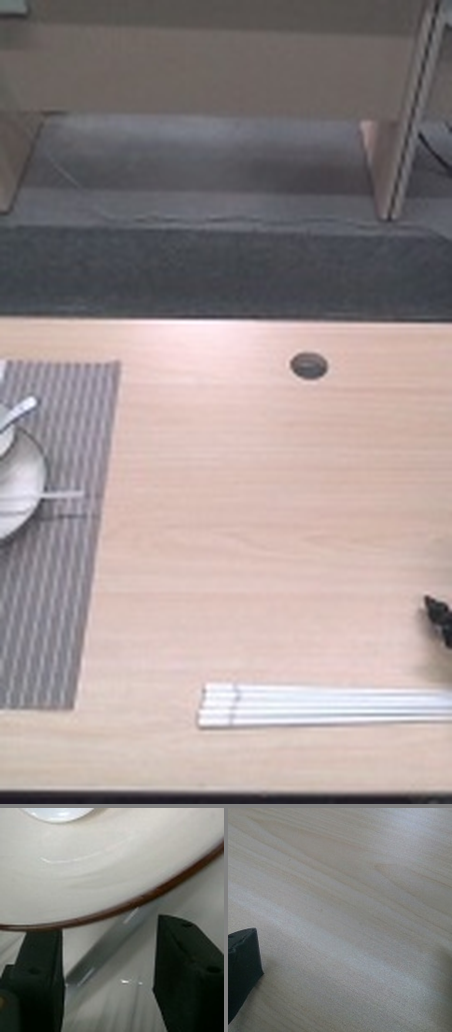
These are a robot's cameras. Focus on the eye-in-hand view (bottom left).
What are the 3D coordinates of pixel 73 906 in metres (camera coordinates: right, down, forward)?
(-0.008, -0.003, 0.076)

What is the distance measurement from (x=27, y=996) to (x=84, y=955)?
2.91 inches

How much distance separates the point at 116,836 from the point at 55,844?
0.019 meters

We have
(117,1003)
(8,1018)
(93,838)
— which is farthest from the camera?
(117,1003)

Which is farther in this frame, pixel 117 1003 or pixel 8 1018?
pixel 117 1003

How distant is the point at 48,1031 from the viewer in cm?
7.2

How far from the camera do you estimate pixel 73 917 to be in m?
0.068

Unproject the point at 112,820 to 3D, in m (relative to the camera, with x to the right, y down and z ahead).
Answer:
(0.000, -0.032, 0.114)

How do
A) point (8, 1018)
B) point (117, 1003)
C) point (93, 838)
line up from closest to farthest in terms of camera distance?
1. point (8, 1018)
2. point (93, 838)
3. point (117, 1003)

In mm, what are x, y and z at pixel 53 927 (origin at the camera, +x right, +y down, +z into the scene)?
(-11, 1, 69)

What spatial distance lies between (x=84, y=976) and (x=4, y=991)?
3.01 inches

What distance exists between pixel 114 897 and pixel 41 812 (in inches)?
2.22

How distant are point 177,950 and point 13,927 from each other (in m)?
0.037

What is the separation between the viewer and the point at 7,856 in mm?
104

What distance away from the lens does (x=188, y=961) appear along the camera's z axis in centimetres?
7.8

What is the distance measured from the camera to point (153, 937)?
13.8cm

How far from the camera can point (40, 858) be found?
0.352ft

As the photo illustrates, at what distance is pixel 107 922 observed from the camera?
140 millimetres

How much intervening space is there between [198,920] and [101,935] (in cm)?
3.7

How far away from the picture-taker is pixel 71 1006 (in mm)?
149

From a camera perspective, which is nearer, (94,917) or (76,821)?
(94,917)

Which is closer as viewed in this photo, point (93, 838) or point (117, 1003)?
point (93, 838)

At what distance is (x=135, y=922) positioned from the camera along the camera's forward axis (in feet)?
0.450
